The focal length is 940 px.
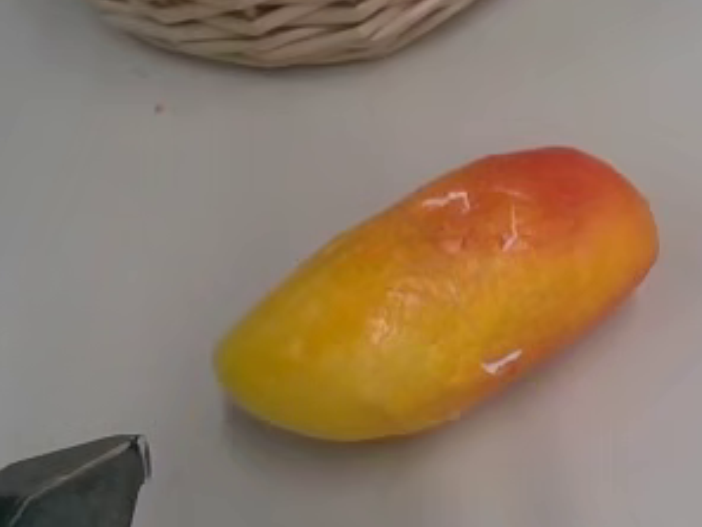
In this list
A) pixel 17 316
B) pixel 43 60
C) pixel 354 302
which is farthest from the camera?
pixel 43 60

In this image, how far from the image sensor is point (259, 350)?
21.9 centimetres

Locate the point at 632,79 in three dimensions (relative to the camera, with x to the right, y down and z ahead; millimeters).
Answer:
(86, -56, 292)

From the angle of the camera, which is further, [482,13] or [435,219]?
[482,13]

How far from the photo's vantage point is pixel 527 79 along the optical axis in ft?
0.984

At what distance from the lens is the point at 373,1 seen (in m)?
0.299

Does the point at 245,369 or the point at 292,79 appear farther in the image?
the point at 292,79

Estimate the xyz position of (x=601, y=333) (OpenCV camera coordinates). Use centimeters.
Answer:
(6.5, 1.8, 24.2)

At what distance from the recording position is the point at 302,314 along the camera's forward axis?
216 millimetres

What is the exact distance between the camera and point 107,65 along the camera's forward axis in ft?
1.129

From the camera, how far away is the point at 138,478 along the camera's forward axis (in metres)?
0.097

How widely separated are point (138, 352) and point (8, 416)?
0.040 meters

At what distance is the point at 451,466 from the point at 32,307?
13.7 cm

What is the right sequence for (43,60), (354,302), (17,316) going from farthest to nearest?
1. (43,60)
2. (17,316)
3. (354,302)

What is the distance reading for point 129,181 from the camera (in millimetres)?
308

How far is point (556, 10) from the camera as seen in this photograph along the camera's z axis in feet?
1.039

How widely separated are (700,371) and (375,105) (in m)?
0.134

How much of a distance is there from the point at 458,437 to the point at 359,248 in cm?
5.4

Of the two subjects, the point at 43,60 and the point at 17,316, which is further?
the point at 43,60

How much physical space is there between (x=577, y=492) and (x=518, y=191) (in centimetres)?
7.3

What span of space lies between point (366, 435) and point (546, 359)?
0.047m

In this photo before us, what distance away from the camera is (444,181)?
9.10 inches

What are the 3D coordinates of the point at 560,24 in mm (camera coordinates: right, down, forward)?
(68, -77, 312)
